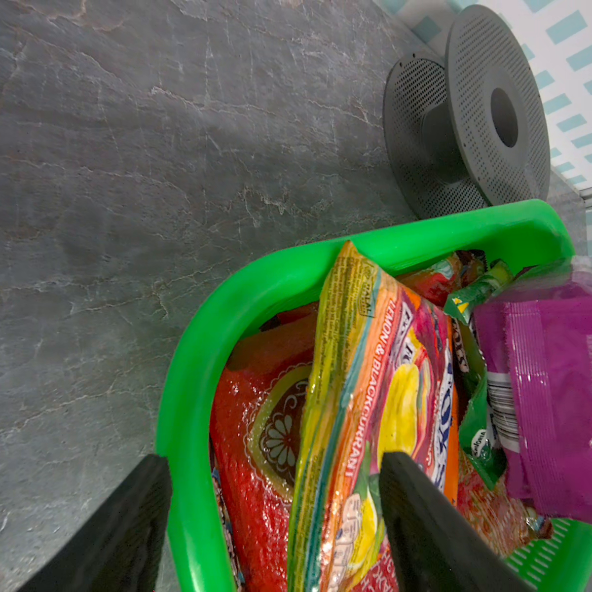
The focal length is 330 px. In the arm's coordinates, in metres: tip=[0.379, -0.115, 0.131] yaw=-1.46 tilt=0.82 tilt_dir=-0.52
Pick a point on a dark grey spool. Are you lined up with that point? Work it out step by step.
Dark grey spool: pixel (474, 112)
Where the gripper would land if it went straight down: (162, 409)
Error right in the image ≈ 0.233 m
Error up in the image ≈ 0.220 m
Image right, in the arm's axes = (cos(yaw), sin(yaw)) = (cos(-1.46), sin(-1.46)) = (0.111, -0.994)
Image up, in the arm's axes = (-sin(yaw), cos(yaw)) = (0.994, 0.111)
Move = error right × image right + error up × image up = 0.233 × (0.111, -0.994) + 0.220 × (0.994, 0.111) = (0.245, -0.207) m
Target = tip + move = (0.379, -0.115) + (0.245, -0.207) = (0.624, -0.322) m
Distance to move = √(0.245² + (-0.207)²) = 0.321 m
Lined up (within 0.02 m)? 0.321 ≥ 0.02, so no
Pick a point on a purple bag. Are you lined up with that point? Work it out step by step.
Purple bag: pixel (561, 385)
Where the gripper would land if it went straight down: (162, 409)
Error right in the image ≈ 0.194 m
Error up in the image ≈ 0.013 m
Image right, in the arm's axes = (cos(yaw), sin(yaw)) = (cos(-1.46), sin(-1.46)) = (0.111, -0.994)
Image up, in the arm's axes = (-sin(yaw), cos(yaw)) = (0.994, 0.111)
Move = error right × image right + error up × image up = 0.194 × (0.111, -0.994) + 0.013 × (0.994, 0.111) = (0.034, -0.191) m
Target = tip + move = (0.379, -0.115) + (0.034, -0.191) = (0.413, -0.306) m
Distance to move = √(0.034² + (-0.191)²) = 0.194 m
Lined up (within 0.02 m)? 0.194 ≥ 0.02, so no
